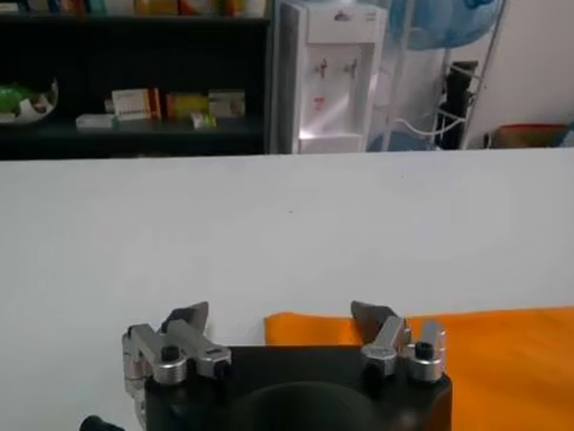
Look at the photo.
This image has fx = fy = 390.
Between pixel (534,225) and the orange T-shirt at (544,350), the one closer to the camera is the orange T-shirt at (544,350).
The estimated distance from pixel (385,122) to the orange T-shirt at (544,350) is 158 cm.
The distance between the camera and pixel (175,240) comes out to 30 cm.
From pixel (175,240) to pixel (112,21) it is 127 cm.
In camera coordinates, pixel (112,21) has a depth of 126 cm.
The distance between the lens and pixel (547,231) is 33 cm.
The camera is separated from pixel (513,118) by 198 cm.
By my estimate, pixel (385,122) is 171 cm from the camera.
